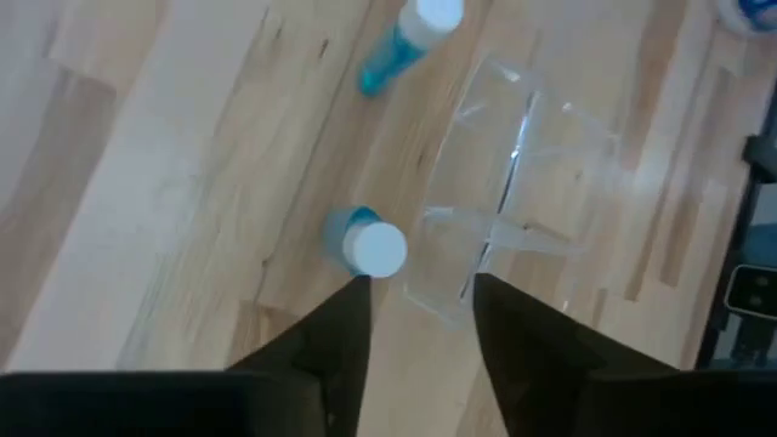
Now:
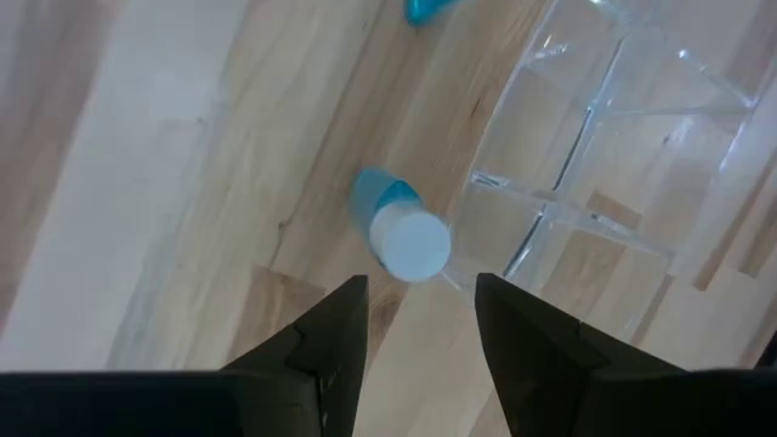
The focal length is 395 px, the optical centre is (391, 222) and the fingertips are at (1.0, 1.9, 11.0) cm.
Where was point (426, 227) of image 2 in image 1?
[386, 232]
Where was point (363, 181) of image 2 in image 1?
[334, 217]
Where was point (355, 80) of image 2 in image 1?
[322, 139]
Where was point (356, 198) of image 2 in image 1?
[327, 234]
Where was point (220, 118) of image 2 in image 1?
[210, 174]
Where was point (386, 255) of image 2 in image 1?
[357, 258]
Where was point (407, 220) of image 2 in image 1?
[370, 228]
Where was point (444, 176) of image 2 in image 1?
[401, 215]
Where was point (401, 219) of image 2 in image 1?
[365, 228]
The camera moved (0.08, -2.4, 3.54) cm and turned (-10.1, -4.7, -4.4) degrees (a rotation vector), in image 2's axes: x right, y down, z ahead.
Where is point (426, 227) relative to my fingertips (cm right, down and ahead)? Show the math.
Match in image 1: (386, 232)
Lens distortion: small
With the camera's turn undone = (386, 232) rotated by (10.1, 4.7, 4.4) degrees = (421, 163)
Disparity in y = 163 − 227 = -64 px
Pixels from centre = 163 − 222 = -59 px
Depth = (focal length × move down − pixels from centre × move ahead) / disparity = (395 × (-2.4) − (-59) × 3.54) / (-64) = (-948 − (-208.86)) / (-64) = -739.14 / (-64) = 11.5 cm
Right of the camera = (x − centre x) × depth / focal length = (426 − 391) × 11.5 / 395 = 1.0 cm
Down from the camera = (y − centre y) × depth / focal length = (227 − 222) × 11.5 / 395 = 0.1 cm
Offset = (right, down, depth) − fingertips = (1.0, 0.1, 11.5) − (1.0, 1.9, 11.0) = (0.0, -1.8, 0.5) cm
Would closing now pinch that exact spot? maybe
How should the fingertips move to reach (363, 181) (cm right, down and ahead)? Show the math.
Match in image 1: (334, 217)
Lens distortion: small
With the camera's turn undone = (334, 217) rotated by (10.1, 4.7, 4.4) degrees = (369, 144)
Disparity in y = 144 − 181 = -37 px
Pixels from centre = 144 − 222 = -78 px
Depth = (focal length × move down − pixels from centre × move ahead) / disparity = (395 × (-2.4) − (-78) × 3.54) / (-37) = (-948 − (-276.12)) / (-37) = -671.88 / (-37) = 18.2 cm
Right of the camera = (x − centre x) × depth / focal length = (363 − 391) × 18.2 / 395 = -1.3 cm
Down from the camera = (y − centre y) × depth / focal length = (181 − 222) × 18.2 / 395 = -1.9 cm
Offset = (right, down, depth) − fingertips = (-1.3, -1.9, 18.2) − (1.0, 1.9, 11.0) = (-2.3, -3.8, 7.2) cm
Would closing now pinch that exact spot? no
